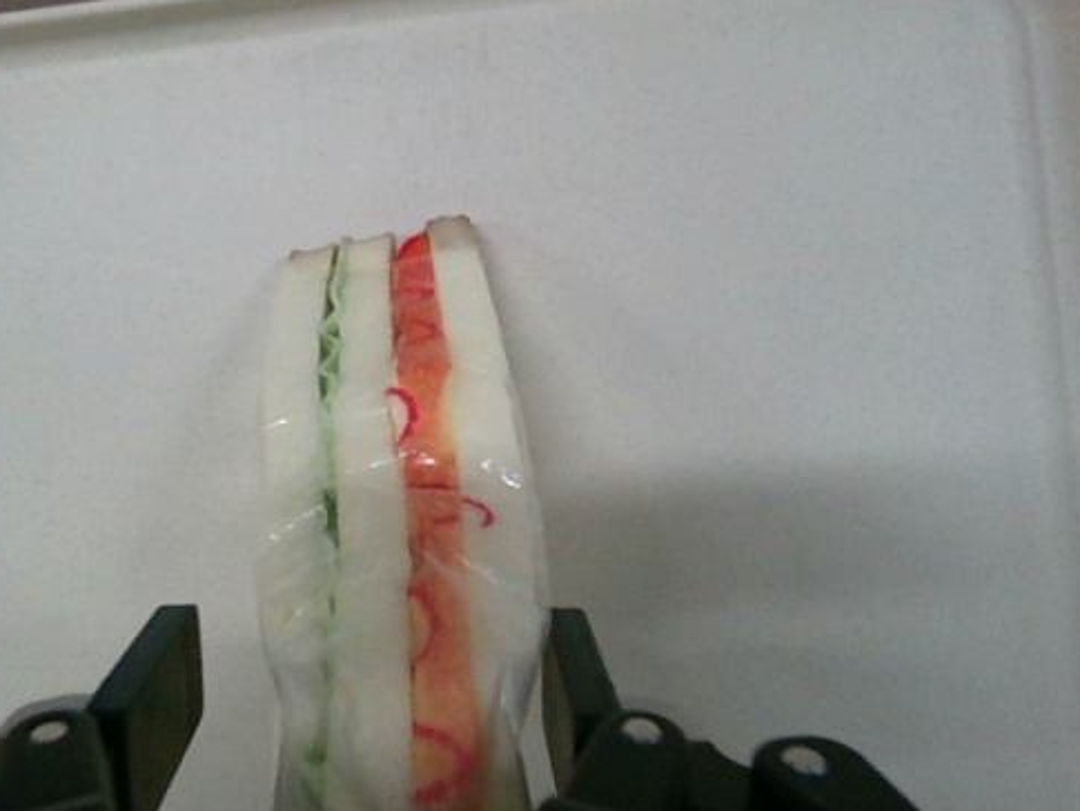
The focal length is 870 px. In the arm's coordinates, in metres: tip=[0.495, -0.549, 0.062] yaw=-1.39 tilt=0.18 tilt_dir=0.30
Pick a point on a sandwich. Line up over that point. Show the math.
Sandwich: at (390, 486)
Where the gripper would land: (376, 640)
Gap right in the picture: about 0.005 m
Gap up in the picture: about 0.031 m
Picture right, in the arm's axes = (cos(yaw), sin(yaw)) = (cos(-1.39), sin(-1.39)) = (0.180, -0.984)
Picture up, in the arm's axes = (-sin(yaw), cos(yaw)) = (0.984, 0.180)
Move = gap right * picture right + gap up * picture up = 0.005 * (0.180, -0.984) + 0.031 * (0.984, 0.180) = (0.031, 0.001) m
New position = tip + move = (0.495, -0.549) + (0.031, 0.001) = (0.526, -0.548) m
Length of the move = sqrt(0.031^2 + 0.001^2) = 0.031 m
Already lined up (within 0.02 m)? 0.031 >= 0.02, so no
